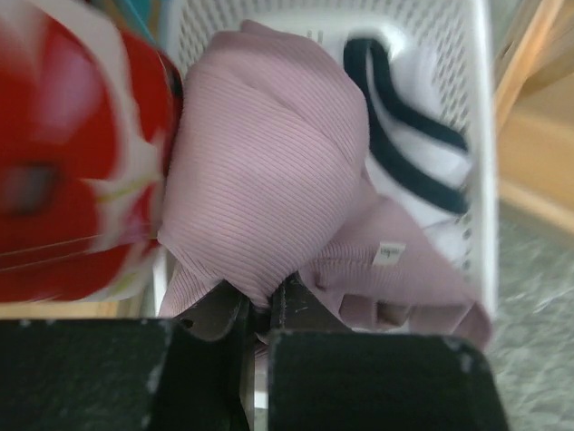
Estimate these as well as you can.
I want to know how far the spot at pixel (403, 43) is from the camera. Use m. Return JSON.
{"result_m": 0.335}
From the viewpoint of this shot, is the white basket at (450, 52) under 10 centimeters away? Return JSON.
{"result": false}
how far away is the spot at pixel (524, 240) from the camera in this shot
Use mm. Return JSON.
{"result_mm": 335}
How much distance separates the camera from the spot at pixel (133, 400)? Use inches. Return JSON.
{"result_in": 1.2}
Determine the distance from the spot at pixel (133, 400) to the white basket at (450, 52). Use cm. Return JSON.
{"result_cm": 32.7}
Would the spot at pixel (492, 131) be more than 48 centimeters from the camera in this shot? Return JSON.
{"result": false}
